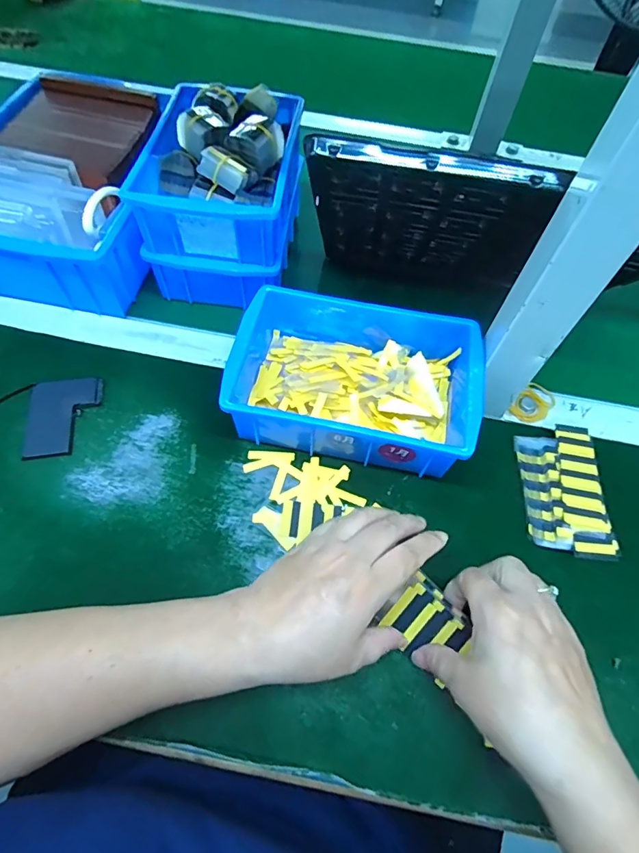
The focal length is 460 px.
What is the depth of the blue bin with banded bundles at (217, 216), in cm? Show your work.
Opposite edges: (120, 188), (295, 188)
Physical size ~ 16.8 cm
Size in the image = 295 - 120 = 175 px
Depth = focal length * physical size / size in the image = 460 * 16.8 / 175 = 44.2 cm
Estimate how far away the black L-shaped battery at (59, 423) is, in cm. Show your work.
Opposite edges: (29, 400), (102, 400)
Physical size ~ 6.3 cm
Size in the image = 102 - 29 = 73 px
Depth = focal length * physical size / size in the image = 460 * 6.3 / 73 = 39.7 cm
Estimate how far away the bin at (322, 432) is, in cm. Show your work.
Opposite edges: (225, 362), (483, 408)
Physical size ~ 22.9 cm
Size in the image = sqrt((483 - 225)**2 + (408 - 362)**2) = 262 px
Depth = focal length * physical size / size in the image = 460 * 22.9 / 262 = 40.2 cm
